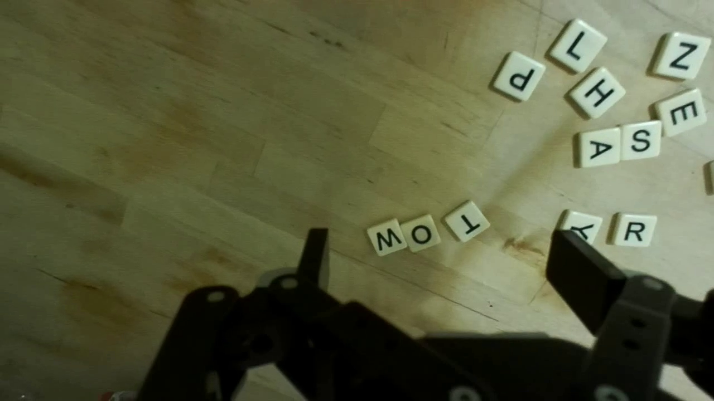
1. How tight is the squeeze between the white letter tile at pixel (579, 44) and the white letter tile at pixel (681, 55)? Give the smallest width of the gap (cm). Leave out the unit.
2.6
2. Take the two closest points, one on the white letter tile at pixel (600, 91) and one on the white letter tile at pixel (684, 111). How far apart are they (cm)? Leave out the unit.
1.7
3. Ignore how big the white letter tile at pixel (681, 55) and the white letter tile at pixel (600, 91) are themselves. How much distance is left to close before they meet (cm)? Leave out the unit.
1.4
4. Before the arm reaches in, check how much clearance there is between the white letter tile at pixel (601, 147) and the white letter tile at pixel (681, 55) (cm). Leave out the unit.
2.9
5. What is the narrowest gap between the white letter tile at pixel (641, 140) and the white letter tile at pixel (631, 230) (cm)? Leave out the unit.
3.1
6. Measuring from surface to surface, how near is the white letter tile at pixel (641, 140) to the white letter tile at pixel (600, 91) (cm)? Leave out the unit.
1.3
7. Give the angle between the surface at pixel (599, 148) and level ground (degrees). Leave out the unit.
1
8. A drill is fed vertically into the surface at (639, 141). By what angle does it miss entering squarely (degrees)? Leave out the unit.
2
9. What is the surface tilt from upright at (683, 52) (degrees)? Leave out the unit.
89
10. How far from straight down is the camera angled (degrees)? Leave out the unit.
20
